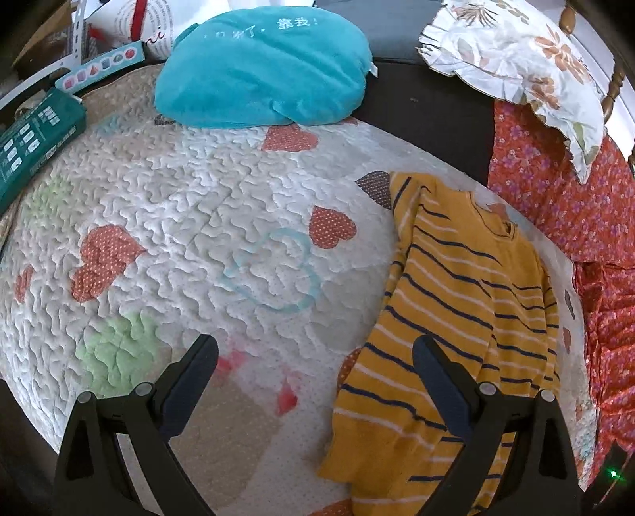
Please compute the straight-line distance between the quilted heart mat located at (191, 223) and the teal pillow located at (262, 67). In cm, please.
Just about 24.5cm.
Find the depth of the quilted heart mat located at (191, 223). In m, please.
Looks like 0.228m.
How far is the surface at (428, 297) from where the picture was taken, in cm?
22.4cm or so.
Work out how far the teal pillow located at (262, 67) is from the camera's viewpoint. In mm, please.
254mm.
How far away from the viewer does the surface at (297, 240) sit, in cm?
I'd say 25.4cm.
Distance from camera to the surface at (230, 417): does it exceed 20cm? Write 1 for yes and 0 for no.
0
